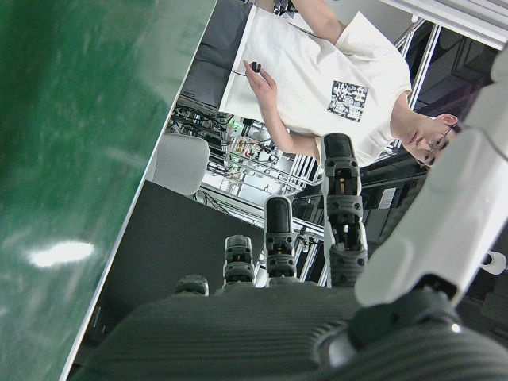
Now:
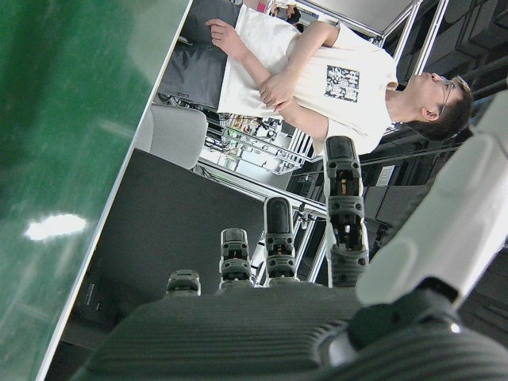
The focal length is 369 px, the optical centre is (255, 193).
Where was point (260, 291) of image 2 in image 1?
on the gripper
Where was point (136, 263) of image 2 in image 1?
[141, 286]
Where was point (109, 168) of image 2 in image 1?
[124, 202]
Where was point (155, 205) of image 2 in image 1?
[159, 230]
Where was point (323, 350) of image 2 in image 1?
on the gripper
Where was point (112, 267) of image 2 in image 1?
[118, 290]
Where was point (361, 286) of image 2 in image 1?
on the gripper
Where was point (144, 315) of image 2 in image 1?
on the gripper
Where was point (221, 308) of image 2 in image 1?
on the gripper
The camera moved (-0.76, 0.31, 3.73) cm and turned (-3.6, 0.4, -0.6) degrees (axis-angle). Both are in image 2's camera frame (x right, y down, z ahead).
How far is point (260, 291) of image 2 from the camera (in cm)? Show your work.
Match in image 1: it moves with the camera, so can't triangulate
Estimated depth ≈ 9.6 cm
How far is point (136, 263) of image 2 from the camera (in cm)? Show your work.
Match in image 1: (141, 286)
Lens distortion: small
Corrected for the turn = (141, 286) rotated by (3.6, -0.4, 0.6) degrees = (139, 261)
Parallax in x = 139 - 136 = 3 px, too small to triangulate
Estimated depth ≈ 58.3 cm
